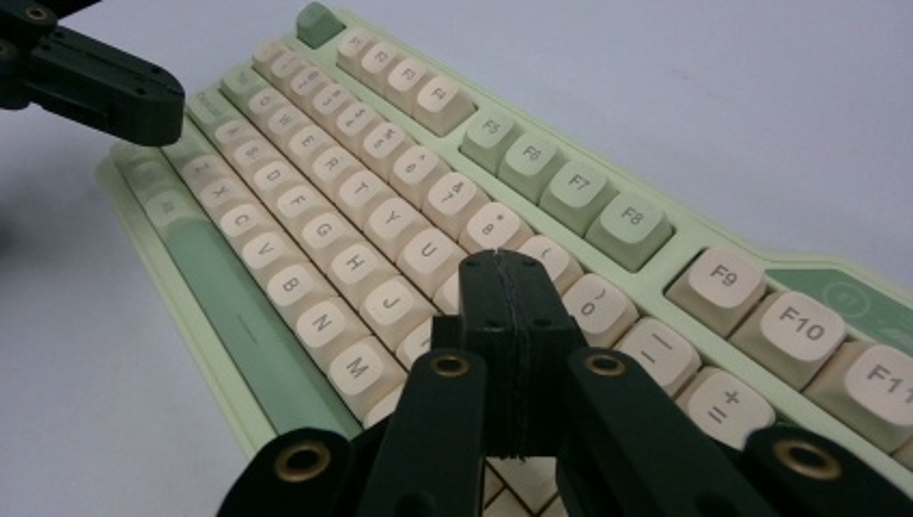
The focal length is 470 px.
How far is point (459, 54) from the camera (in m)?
0.249
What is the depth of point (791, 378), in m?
0.107
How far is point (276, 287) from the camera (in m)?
0.146
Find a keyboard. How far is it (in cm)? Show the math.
Location: (354, 169)
Edges: (120, 219), (847, 264)
Size in the image = sqrt((847 - 120)^2 + (264 - 219)^2) = 728 px
True size: about 24.6 cm
Distance = focal length * true size / size in the image = 470 * 24.6 / 728 = 15.9 cm
